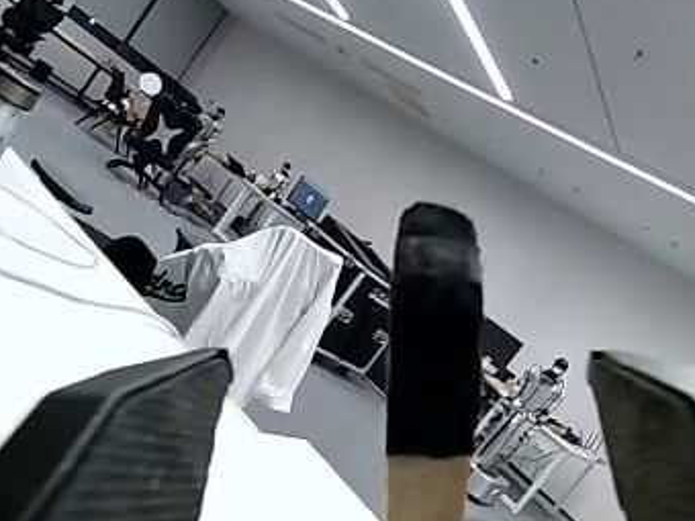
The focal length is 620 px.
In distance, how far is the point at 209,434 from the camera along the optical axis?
0.296 ft

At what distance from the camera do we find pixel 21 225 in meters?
0.957

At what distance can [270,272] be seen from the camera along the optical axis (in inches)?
63.47

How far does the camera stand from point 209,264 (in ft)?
5.129

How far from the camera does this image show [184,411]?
0.272 ft

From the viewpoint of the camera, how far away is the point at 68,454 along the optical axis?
0.204 feet

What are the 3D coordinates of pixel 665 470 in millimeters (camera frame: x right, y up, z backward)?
(37, -25, -68)

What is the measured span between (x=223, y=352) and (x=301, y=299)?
1.663 m

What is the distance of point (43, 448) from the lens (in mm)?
64

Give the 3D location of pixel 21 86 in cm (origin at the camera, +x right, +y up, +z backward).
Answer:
(-42.3, 22.3, -88.4)

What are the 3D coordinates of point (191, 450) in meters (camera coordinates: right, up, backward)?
(-0.021, -0.026, -0.085)

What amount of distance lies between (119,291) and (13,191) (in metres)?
0.277

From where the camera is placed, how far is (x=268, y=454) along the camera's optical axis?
30.00 inches

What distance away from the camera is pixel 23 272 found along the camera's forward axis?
0.805 m
